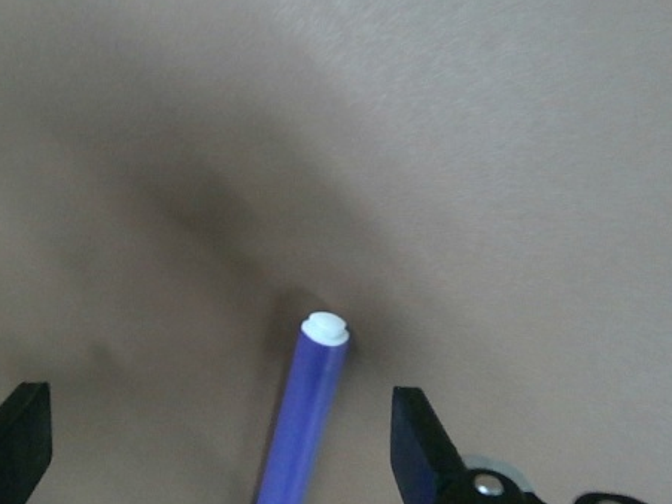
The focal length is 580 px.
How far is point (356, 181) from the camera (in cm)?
17.7
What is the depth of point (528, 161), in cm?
17.4
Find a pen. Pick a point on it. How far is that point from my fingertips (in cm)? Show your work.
Where the fingertips would meet: at (223, 399), depth ~ 16.4 cm
Pen: at (303, 436), depth ~ 18.1 cm
Forward = object depth - fingertip depth = 18.1 - 16.4 = 1.7 cm
Right of the fingertips ~ 2.4 cm
Down from the fingertips ~ 1.8 cm
Straight-line distance = sqrt(forward**2 + right**2 + down**2) = sqrt(1.7**2 + 2.4**2 + 1.8**2) = 3.4 cm
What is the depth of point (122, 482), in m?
0.202
